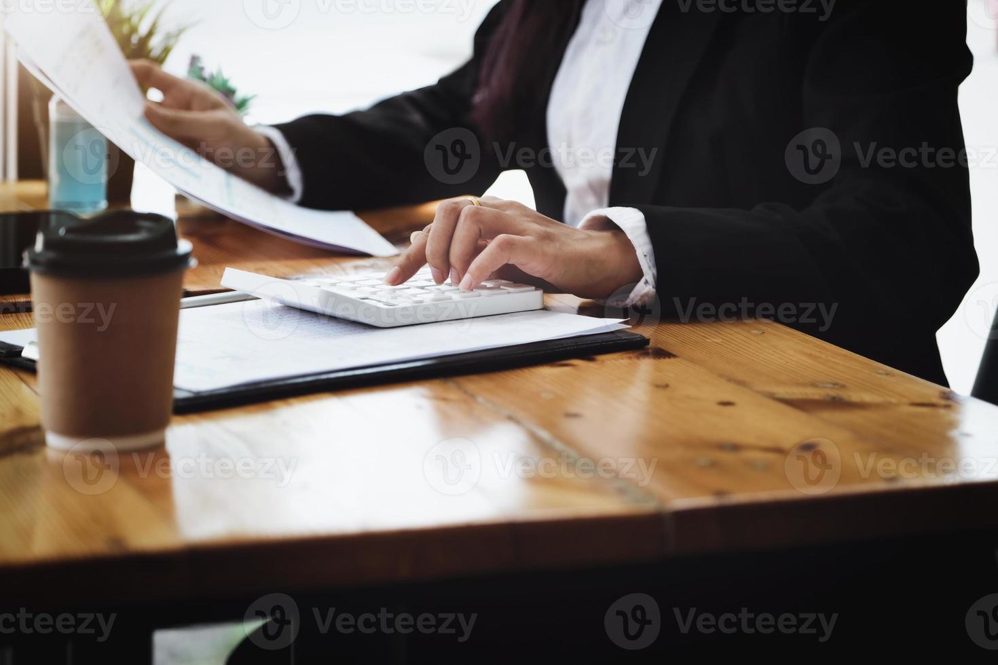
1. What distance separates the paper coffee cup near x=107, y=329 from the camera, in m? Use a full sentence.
The paper coffee cup near x=107, y=329 is at a depth of 0.702 meters.
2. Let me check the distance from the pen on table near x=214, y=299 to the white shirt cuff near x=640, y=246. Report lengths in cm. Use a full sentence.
The distance from the pen on table near x=214, y=299 to the white shirt cuff near x=640, y=246 is 30.2 centimeters.
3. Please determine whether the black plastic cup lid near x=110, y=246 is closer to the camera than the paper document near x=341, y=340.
yes
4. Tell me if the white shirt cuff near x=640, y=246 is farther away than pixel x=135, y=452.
yes
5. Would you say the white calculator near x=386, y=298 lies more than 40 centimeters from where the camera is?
yes
